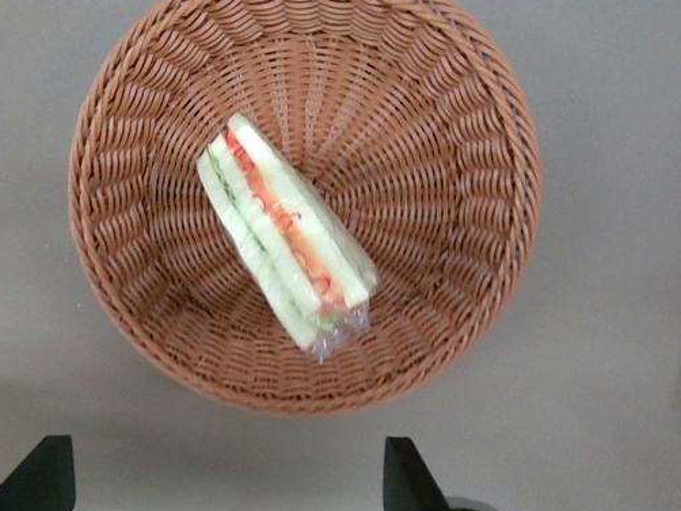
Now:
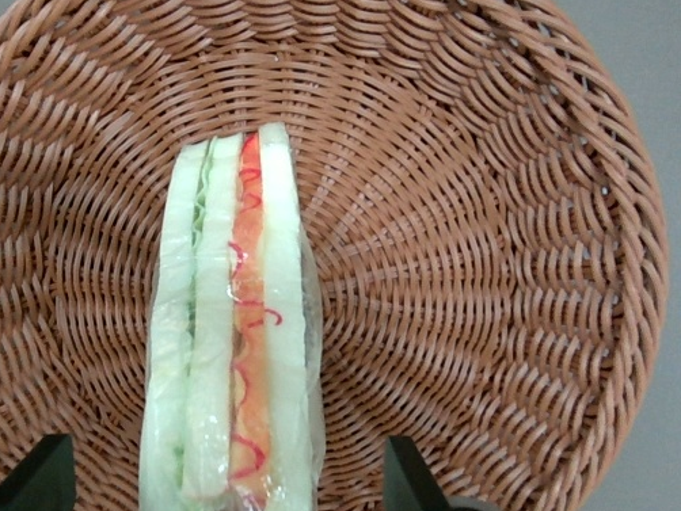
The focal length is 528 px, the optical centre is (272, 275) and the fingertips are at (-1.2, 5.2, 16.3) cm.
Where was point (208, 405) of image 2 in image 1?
[290, 274]
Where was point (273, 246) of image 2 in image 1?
[273, 181]
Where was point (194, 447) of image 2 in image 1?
[296, 295]
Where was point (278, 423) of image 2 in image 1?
[326, 260]
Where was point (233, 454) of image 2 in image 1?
[316, 288]
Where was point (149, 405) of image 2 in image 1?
[266, 293]
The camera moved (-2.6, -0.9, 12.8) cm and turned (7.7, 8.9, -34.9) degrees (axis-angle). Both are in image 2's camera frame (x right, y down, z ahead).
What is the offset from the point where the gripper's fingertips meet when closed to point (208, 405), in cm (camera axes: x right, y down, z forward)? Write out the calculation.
In image 1: (290, 274)
Lens distortion: small
Corrected for the turn = (290, 274) rotated by (-7.7, -8.9, 34.9) degrees = (188, 327)
Disparity in y = 327 - 405 = -78 px
Pixels from centre = 327 - 275 = 52 px
Depth = (focal length · move down - pixels from centre · move ahead) / disparity = (528 · (-0.9) - 52 · 12.8) / (-78) = (-475.2 - 665.6) / (-78) = -1140.8 / (-78) = 14.6 cm
Right of the camera = (x - centre x) · depth / focal length = (208 - 272) · 14.6 / 528 = -1.8 cm
Down from the camera = (y - centre y) · depth / focal length = (405 - 275) · 14.6 / 528 = 3.6 cm
From the fingertips = (right, down, depth) - fingertips = (-1.8, 3.6, 14.6) - (-1.2, 5.2, 16.3) = (-0.6, -1.6, -1.7) cm
If I closed now, would that point be between the fingertips? no
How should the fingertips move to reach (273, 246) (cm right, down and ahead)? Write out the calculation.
In image 1: (273, 181)
Lens distortion: small
Corrected for the turn = (273, 181) rotated by (-7.7, -8.9, 34.9) degrees = (228, 242)
Disparity in x = 228 - 273 = -45 px
Pixels from centre = 228 - 272 = -44 px
Depth = (focal length · move right - pixels from centre · move ahead) / disparity = (528 · (-2.6) - (-44) · 12.8) / (-45) = (-1372.8 - (-563.2)) / (-45) = -809.6 / (-45) = 18.0 cm
Right of the camera = (x - centre x) · depth / focal length = (273 - 272) · 18.0 / 528 = 0.0 cm
Down from the camera = (y - centre y) · depth / focal length = (246 - 275) · 18.0 / 528 = -1.0 cm
From the fingertips = (right, down, depth) - fingertips = (0.0, -1.0, 18.0) - (-1.2, 5.2, 16.3) = (1.2, -6.2, 1.7) cm
If I closed now, would that point be between the fingertips? no
